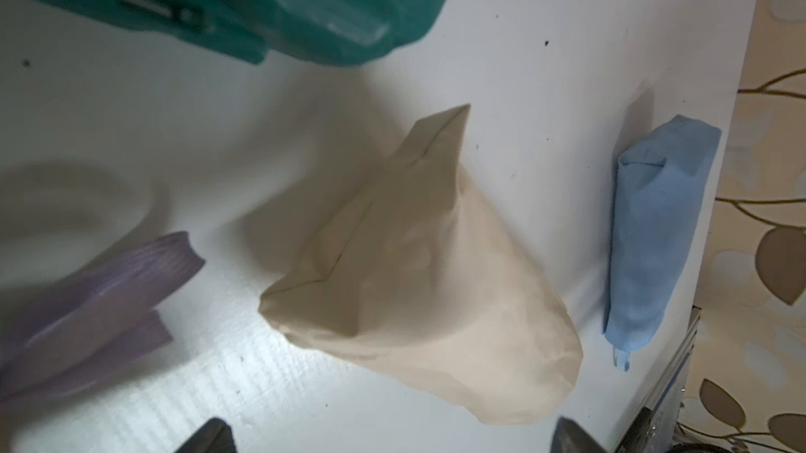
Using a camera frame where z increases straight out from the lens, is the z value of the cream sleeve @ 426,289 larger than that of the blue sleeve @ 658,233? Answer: no
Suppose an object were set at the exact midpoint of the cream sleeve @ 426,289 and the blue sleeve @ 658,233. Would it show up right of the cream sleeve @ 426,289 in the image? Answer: yes
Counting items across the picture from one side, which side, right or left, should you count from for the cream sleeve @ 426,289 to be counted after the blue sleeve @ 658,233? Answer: right
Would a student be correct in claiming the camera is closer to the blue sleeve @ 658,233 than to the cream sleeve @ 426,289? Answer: no
